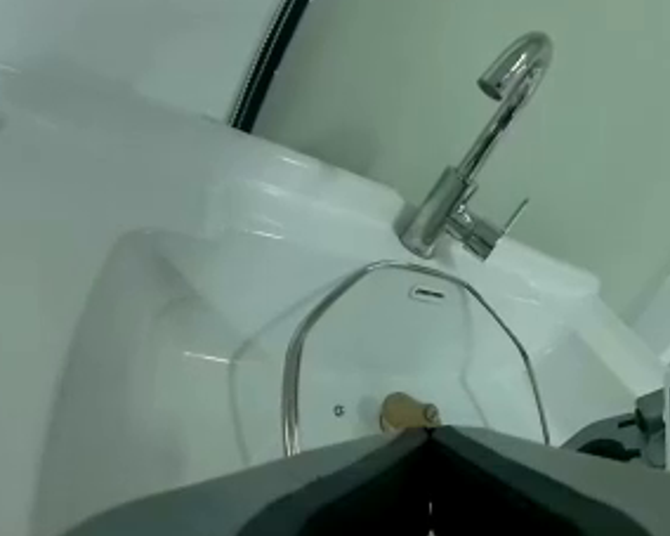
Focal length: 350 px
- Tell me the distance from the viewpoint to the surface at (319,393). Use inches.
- 14.6 inches
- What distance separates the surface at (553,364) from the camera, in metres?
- 0.500 metres
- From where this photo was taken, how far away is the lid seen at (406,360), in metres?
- 0.428 metres
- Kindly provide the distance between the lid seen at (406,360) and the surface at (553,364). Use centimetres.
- 27.6 centimetres
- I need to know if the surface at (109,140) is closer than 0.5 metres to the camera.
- yes
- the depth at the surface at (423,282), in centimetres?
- 39.0 centimetres
